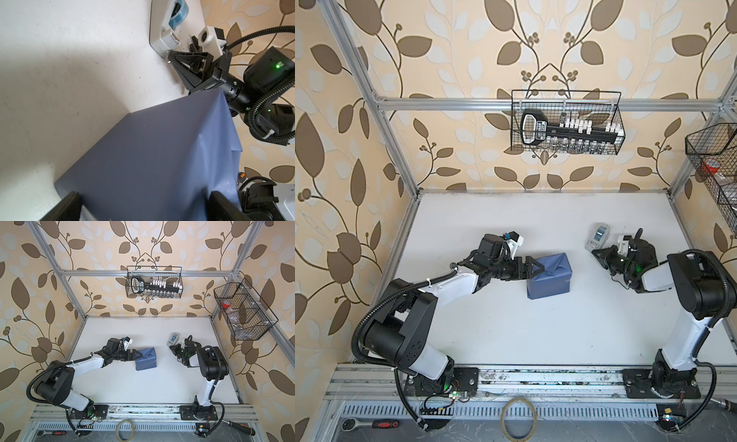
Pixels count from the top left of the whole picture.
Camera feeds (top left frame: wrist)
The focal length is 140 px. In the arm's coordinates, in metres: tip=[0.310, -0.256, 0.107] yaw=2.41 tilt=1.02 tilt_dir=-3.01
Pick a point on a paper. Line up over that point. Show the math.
Paper: at (151, 156)
Going straight down, the gripper lands at: (143, 200)
Offset right in the image: about 0.003 m
Offset up in the image: about 0.027 m
Image right, in the arm's axes = (cos(yaw), sin(yaw)) = (cos(2.41), sin(2.41)) = (-0.744, 0.668)
Image up, in the arm's axes = (-sin(yaw), cos(yaw)) = (-0.668, -0.744)
Move = offset right * image right + offset up * image up = 0.003 * (-0.744, 0.668) + 0.027 * (-0.668, -0.744) = (-0.020, -0.018) m
Goal = tip + move = (0.310, -0.256) + (-0.020, -0.018) = (0.290, -0.274) m
Distance to move = sqrt((-0.020)^2 + (-0.018)^2) = 0.027 m
Lined up already (within 0.02 m)? 0.027 >= 0.02, so no
